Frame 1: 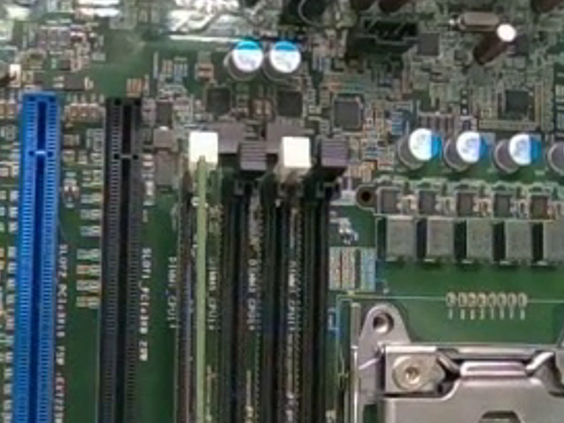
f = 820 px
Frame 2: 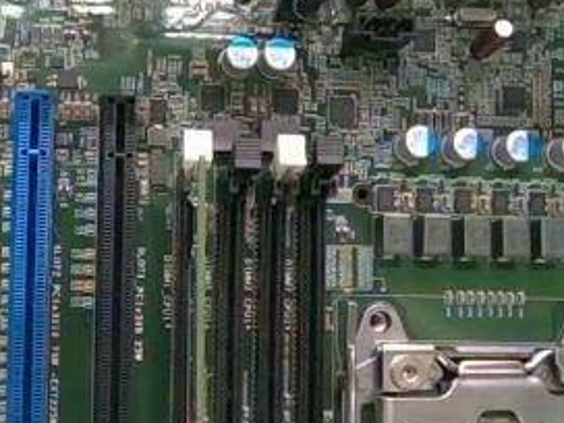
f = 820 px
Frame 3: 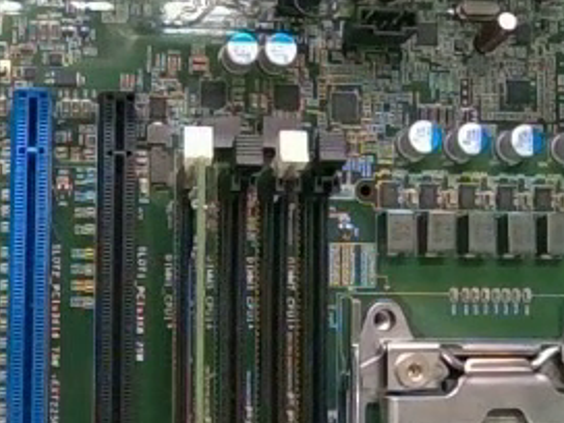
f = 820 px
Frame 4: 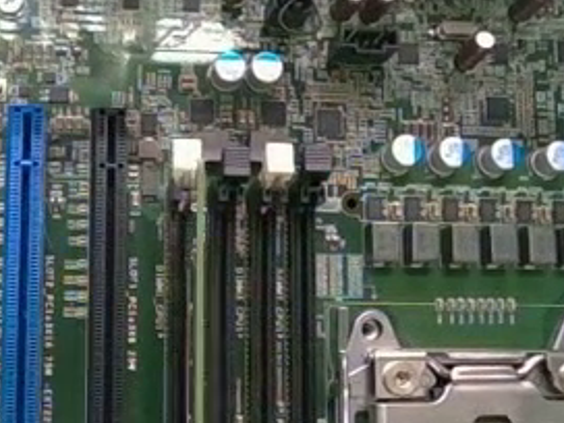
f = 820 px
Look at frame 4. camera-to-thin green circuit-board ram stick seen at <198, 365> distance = 8 inches
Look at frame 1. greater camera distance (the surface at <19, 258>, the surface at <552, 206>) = The surface at <552, 206>
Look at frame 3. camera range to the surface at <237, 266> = 8 inches
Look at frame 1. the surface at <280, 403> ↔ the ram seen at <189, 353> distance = 1 inch
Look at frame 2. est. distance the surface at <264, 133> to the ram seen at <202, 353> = 2 inches
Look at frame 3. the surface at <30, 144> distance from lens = 7 inches
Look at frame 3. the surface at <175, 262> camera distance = 8 inches
